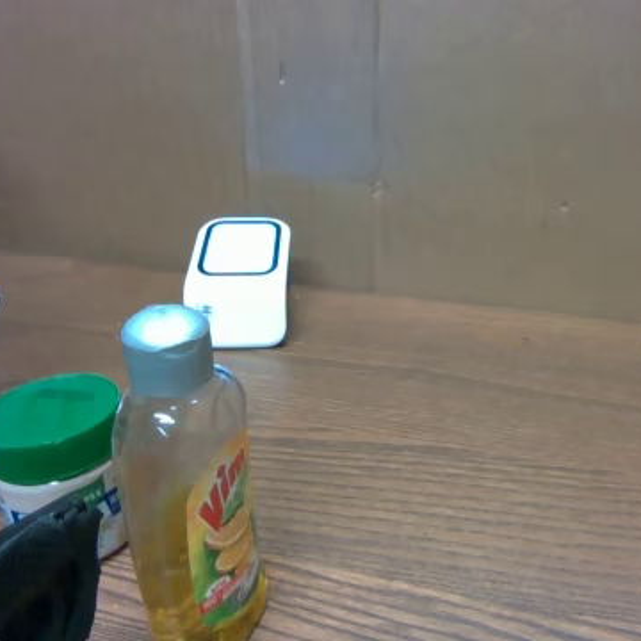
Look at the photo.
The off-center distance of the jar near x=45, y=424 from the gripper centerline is 18 centimetres to the left.
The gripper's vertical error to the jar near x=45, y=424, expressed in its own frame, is 9 centimetres down.
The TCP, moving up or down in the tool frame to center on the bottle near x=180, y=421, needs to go 5 centimetres down.
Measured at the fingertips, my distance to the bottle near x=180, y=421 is 14 centimetres.
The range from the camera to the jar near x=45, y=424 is 28 centimetres.
